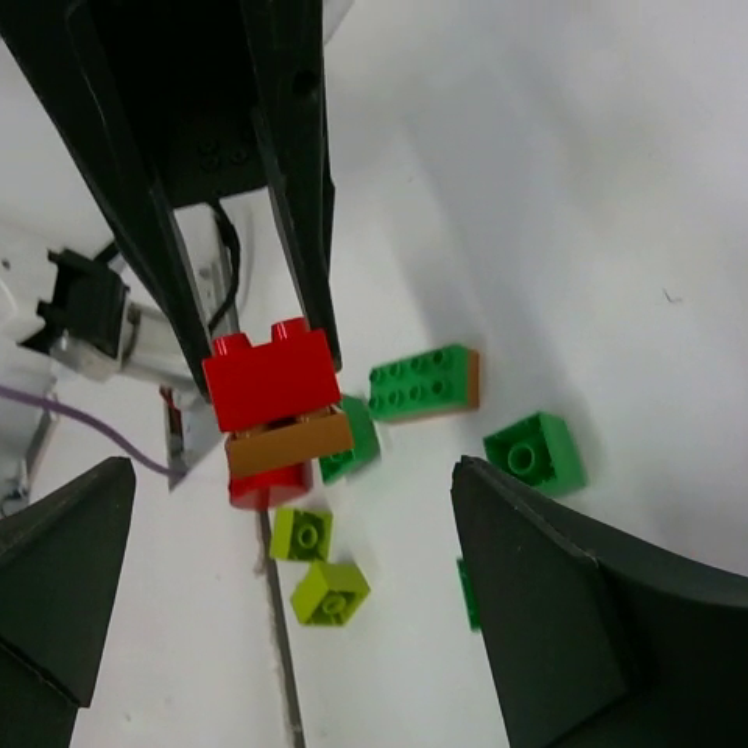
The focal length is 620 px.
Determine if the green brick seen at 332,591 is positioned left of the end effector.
no
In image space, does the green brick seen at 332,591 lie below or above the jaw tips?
below
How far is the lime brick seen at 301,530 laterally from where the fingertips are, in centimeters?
right: 0.2
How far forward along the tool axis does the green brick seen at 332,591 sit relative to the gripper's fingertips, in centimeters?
5.3
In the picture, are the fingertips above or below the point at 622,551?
above
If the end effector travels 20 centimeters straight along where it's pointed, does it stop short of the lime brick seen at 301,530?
no
